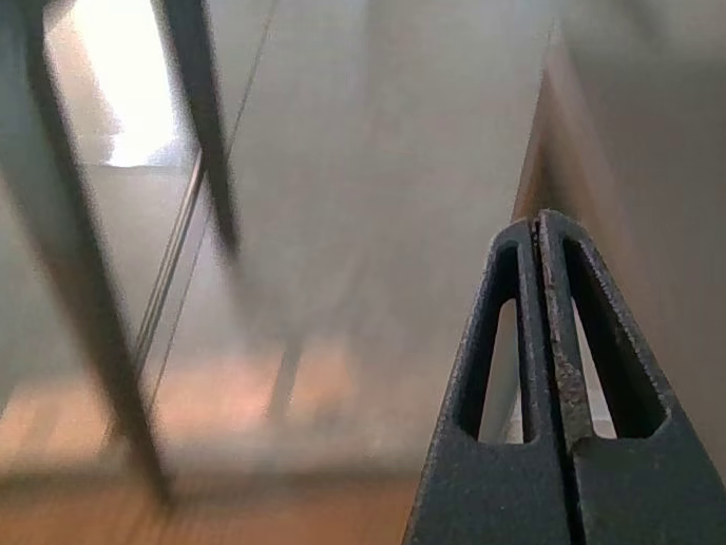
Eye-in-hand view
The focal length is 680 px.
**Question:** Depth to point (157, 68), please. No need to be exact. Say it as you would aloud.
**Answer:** one hundred fifty-two centimetres

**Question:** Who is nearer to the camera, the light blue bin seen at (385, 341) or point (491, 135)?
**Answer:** not in this picture

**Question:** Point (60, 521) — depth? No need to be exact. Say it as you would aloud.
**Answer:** seventy-nine centimetres

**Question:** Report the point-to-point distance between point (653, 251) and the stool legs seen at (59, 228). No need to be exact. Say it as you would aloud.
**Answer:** forty-one centimetres

